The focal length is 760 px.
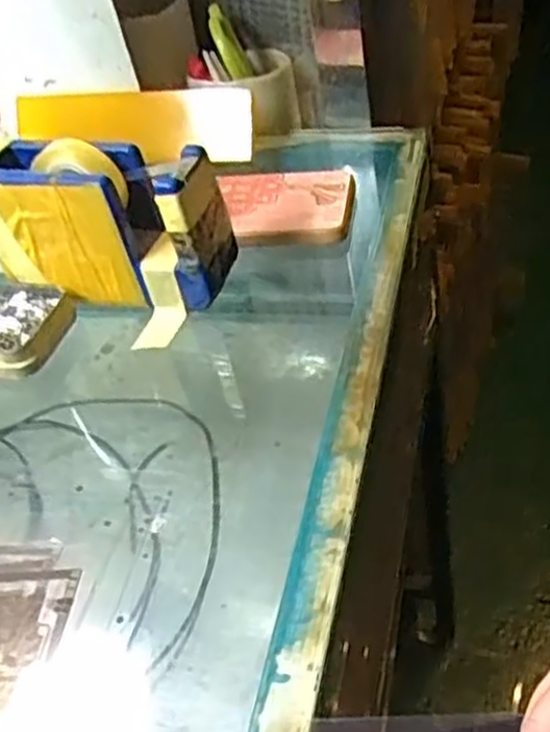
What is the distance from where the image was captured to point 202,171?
43.8 centimetres

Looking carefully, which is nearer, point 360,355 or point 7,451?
point 360,355

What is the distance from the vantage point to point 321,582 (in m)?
0.31

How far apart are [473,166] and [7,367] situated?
3.309 ft

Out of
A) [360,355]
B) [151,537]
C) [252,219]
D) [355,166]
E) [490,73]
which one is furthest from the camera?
[490,73]

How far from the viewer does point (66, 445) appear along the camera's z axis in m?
0.66

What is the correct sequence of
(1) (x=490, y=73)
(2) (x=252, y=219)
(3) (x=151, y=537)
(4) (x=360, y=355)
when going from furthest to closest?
(1) (x=490, y=73) > (3) (x=151, y=537) > (2) (x=252, y=219) > (4) (x=360, y=355)

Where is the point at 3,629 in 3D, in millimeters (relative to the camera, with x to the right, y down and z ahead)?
(-109, 109, 322)

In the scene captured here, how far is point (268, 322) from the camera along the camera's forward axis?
724 mm

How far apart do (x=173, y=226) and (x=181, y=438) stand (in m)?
0.25

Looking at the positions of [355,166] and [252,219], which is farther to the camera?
[355,166]

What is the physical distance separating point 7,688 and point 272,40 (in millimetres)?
565

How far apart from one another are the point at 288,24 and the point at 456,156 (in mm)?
619

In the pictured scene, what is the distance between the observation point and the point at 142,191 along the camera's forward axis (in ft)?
1.50

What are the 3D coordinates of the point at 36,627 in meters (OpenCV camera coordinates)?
(-0.095, 0.108, 0.317)

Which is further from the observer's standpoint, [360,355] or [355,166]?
[355,166]

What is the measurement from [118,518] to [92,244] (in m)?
0.23

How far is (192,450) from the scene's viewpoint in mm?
622

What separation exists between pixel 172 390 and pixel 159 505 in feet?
0.49

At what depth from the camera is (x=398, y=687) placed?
1.06m

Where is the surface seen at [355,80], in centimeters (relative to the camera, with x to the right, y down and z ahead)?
(7.3, -24.2, 67.7)

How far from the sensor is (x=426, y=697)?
3.399ft

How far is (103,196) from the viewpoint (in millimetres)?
431
